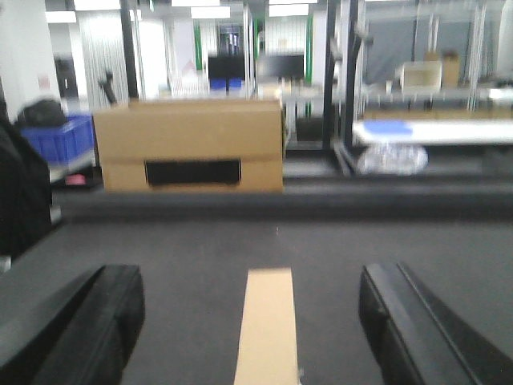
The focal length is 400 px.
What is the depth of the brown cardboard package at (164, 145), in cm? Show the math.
True size ≈ 46.1 cm
Edge pixels: (98, 145), (281, 145)
Apparent size = 281 - 98 = 183 px
Depth = focal length * true size / apparent size = 400 * 46.1 / 183 = 100.8 cm
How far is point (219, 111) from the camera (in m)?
0.973
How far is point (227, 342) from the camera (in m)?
0.594
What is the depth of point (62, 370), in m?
0.065
